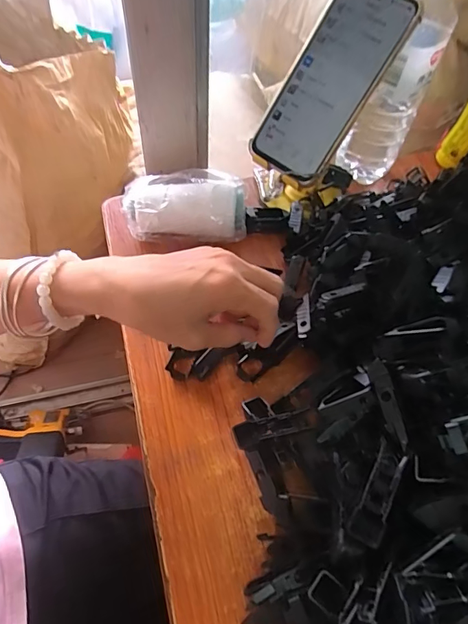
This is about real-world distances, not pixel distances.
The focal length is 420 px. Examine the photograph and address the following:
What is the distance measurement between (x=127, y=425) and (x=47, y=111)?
0.64m

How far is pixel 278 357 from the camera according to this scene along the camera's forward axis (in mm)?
344

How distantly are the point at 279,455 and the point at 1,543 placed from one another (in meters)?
0.26

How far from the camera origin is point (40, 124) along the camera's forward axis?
1.962 feet

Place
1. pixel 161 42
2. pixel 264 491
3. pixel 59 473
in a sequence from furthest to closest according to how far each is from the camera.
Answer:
pixel 59 473 → pixel 161 42 → pixel 264 491

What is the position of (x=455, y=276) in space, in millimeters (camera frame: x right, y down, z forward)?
(163, -25, 311)

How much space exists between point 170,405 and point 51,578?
22.2cm

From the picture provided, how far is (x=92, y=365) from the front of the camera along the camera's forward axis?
97.5 cm

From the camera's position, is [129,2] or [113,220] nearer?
[129,2]

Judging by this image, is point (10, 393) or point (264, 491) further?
point (10, 393)

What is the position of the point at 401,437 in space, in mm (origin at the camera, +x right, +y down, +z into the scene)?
(111, 84, 276)

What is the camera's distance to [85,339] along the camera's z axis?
100.2cm

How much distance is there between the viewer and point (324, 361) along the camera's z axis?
1.127 feet

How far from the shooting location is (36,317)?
0.30m

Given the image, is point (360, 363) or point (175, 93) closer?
point (360, 363)

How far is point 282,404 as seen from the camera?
1.086 feet

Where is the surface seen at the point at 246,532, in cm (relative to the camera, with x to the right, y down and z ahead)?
(0.9, 15.6, 28.7)

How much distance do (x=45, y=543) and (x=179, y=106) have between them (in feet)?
1.44

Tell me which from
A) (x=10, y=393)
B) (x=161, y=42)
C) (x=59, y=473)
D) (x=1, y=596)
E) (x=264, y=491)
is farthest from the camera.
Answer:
(x=10, y=393)

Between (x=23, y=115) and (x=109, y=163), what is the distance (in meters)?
0.13

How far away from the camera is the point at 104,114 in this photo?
2.145ft

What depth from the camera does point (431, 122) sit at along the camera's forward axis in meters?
0.61

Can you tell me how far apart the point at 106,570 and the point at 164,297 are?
12.57 inches
